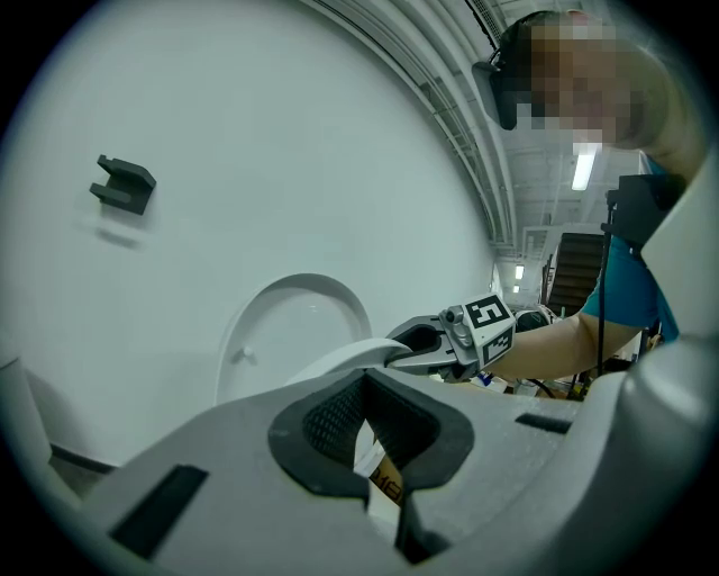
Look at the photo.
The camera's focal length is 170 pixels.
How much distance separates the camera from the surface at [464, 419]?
Approximately 4.4 centimetres.

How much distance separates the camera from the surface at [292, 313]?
Approximately 32.8 centimetres.

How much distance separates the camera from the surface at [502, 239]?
Approximately 249.9 centimetres.

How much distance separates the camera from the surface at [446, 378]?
Approximately 25.7 centimetres.

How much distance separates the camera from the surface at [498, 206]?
Approximately 175.3 centimetres.

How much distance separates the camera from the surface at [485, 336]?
Approximately 18.5 centimetres.

